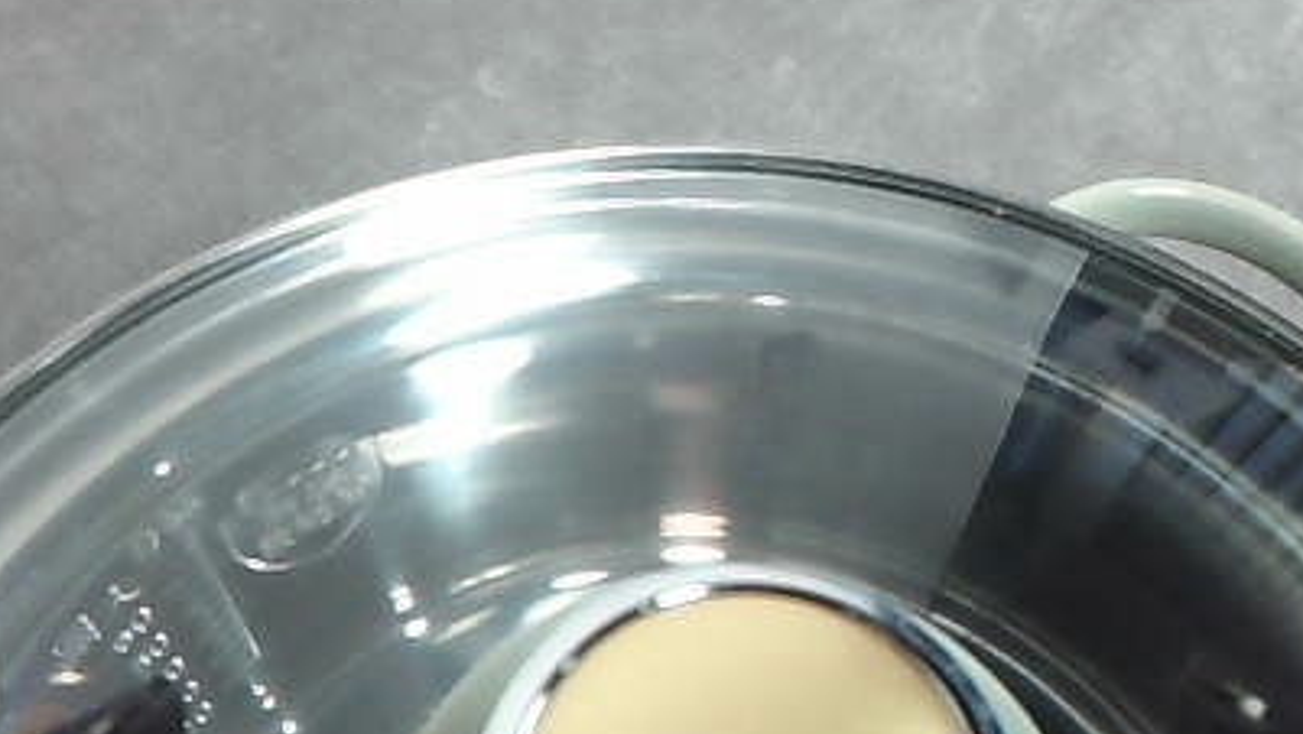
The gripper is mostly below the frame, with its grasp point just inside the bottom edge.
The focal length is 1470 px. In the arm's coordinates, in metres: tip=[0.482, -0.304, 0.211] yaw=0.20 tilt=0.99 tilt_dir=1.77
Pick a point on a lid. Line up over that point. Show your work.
Lid: at (469, 401)
Where the gripper would land: (682, 719)
Offset right in the picture ≈ -0.033 m
Offset up in the picture ≈ 0.080 m
Picture right, in the arm's axes = (cos(yaw), sin(yaw)) = (cos(0.20), sin(0.20)) = (0.980, 0.199)
Picture up, in the arm's axes = (-sin(yaw), cos(yaw)) = (-0.199, 0.980)
Move = offset right · picture right + offset up · picture up = -0.033 · (0.980, 0.199) + 0.080 · (-0.199, 0.980) = (-0.048, 0.072) m
New position = tip + move = (0.482, -0.304) + (-0.048, 0.072) = (0.434, -0.232) m
Length of the move = √((-0.048)² + 0.072²) = 0.087 m
Lined up to begin with (within 0.02 m)? 0.087 ≥ 0.02, so no
